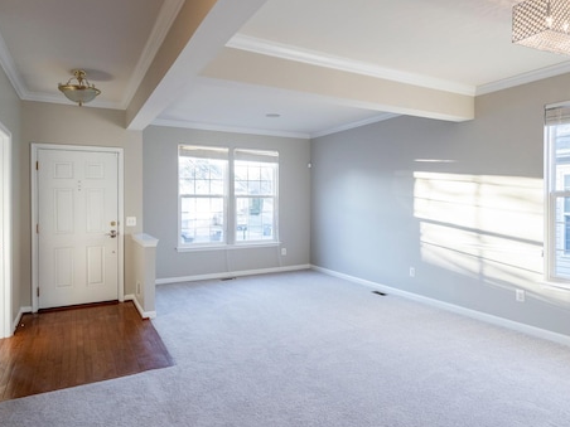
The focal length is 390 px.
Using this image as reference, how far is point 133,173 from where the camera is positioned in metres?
5.19

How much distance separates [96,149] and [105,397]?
3.25m

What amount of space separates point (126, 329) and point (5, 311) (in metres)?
1.12

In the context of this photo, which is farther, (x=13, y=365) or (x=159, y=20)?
(x=13, y=365)

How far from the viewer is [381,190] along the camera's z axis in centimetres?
571

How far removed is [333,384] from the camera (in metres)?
2.89

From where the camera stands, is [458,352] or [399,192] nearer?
[458,352]

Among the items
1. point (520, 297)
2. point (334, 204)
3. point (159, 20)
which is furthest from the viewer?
point (334, 204)

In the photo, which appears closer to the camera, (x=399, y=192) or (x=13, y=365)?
(x=13, y=365)

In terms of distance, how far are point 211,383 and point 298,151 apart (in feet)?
16.6

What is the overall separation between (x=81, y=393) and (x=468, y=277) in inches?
155

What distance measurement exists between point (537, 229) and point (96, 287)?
512 cm

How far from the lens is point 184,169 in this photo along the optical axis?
6.33 metres

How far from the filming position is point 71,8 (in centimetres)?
260

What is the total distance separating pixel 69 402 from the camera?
8.84ft

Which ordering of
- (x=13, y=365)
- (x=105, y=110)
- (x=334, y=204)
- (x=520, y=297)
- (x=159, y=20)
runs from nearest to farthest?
(x=159, y=20)
(x=13, y=365)
(x=520, y=297)
(x=105, y=110)
(x=334, y=204)

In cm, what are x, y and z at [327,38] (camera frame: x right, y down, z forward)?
(34, -138, 305)

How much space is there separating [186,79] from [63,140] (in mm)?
2648

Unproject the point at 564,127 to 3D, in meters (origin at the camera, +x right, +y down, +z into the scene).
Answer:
(2.67, -0.82, 3.64)

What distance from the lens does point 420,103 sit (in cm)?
402

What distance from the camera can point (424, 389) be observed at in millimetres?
2803

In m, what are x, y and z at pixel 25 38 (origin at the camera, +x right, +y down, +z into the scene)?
(-2.01, -1.37, 3.09)

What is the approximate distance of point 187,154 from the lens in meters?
6.30
